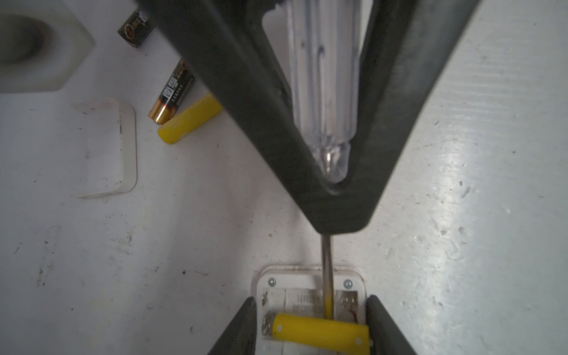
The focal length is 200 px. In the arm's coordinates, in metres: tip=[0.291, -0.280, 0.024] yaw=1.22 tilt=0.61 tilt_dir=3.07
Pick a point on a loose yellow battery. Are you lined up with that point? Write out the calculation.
Loose yellow battery: pixel (188, 120)
Going straight down, the gripper lands at: (304, 302)
Offset right in the picture ≈ -0.067 m
Offset up in the picture ≈ 0.093 m
Picture right, in the arm's axes = (cos(yaw), sin(yaw)) = (cos(1.22), sin(1.22)) = (0.344, 0.939)
Picture up, in the arm's axes = (-sin(yaw), cos(yaw)) = (-0.939, 0.344)
Move = offset right × picture right + offset up × picture up = -0.067 × (0.344, 0.939) + 0.093 × (-0.939, 0.344) = (-0.110, -0.031) m
Goal = tip + move = (0.291, -0.280) + (-0.110, -0.031) = (0.181, -0.311) m
Length of the move = √((-0.110)² + (-0.031)²) = 0.114 m
Lined up (within 0.02 m)? 0.114 ≥ 0.02, so no
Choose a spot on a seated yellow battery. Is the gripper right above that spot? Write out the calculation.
Seated yellow battery: pixel (319, 333)
Going straight down, the gripper lands at: (304, 302)
Offset right in the picture ≈ 0.009 m
Offset up in the picture ≈ -0.006 m
Picture right, in the arm's axes = (cos(yaw), sin(yaw)) = (cos(1.22), sin(1.22)) = (0.344, 0.939)
Picture up, in the arm's axes = (-sin(yaw), cos(yaw)) = (-0.939, 0.344)
Move = offset right × picture right + offset up × picture up = 0.009 × (0.344, 0.939) + (-0.006) × (-0.939, 0.344) = (0.009, 0.006) m
Goal = tip + move = (0.291, -0.280) + (0.009, 0.006) = (0.300, -0.274) m
Length of the move = √(0.009² + 0.006²) = 0.011 m
Lined up (within 0.02 m)? 0.011 < 0.02, so yes
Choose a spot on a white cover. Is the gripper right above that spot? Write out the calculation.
White cover: pixel (107, 147)
Going straight down, the gripper lands at: (304, 302)
Offset right in the picture ≈ -0.128 m
Offset up in the picture ≈ 0.082 m
Picture right, in the arm's axes = (cos(yaw), sin(yaw)) = (cos(1.22), sin(1.22)) = (0.344, 0.939)
Picture up, in the arm's axes = (-sin(yaw), cos(yaw)) = (-0.939, 0.344)
Move = offset right × picture right + offset up × picture up = -0.128 × (0.344, 0.939) + 0.082 × (-0.939, 0.344) = (-0.121, -0.092) m
Goal = tip + move = (0.291, -0.280) + (-0.121, -0.092) = (0.170, -0.372) m
Length of the move = √((-0.121)² + (-0.092)²) = 0.152 m
Lined up (within 0.02 m)? 0.152 ≥ 0.02, so no
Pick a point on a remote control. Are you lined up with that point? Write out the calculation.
Remote control: pixel (310, 277)
Going straight down, the gripper lands at: (304, 302)
Offset right in the picture ≈ 0.003 m
Offset up in the picture ≈ 0.012 m
Picture right, in the arm's axes = (cos(yaw), sin(yaw)) = (cos(1.22), sin(1.22)) = (0.344, 0.939)
Picture up, in the arm's axes = (-sin(yaw), cos(yaw)) = (-0.939, 0.344)
Move = offset right × picture right + offset up × picture up = 0.003 × (0.344, 0.939) + 0.012 × (-0.939, 0.344) = (-0.010, 0.007) m
Goal = tip + move = (0.291, -0.280) + (-0.010, 0.007) = (0.281, -0.273) m
Length of the move = √((-0.010)² + 0.007²) = 0.012 m
Lined up (within 0.02 m)? 0.012 < 0.02, so yes
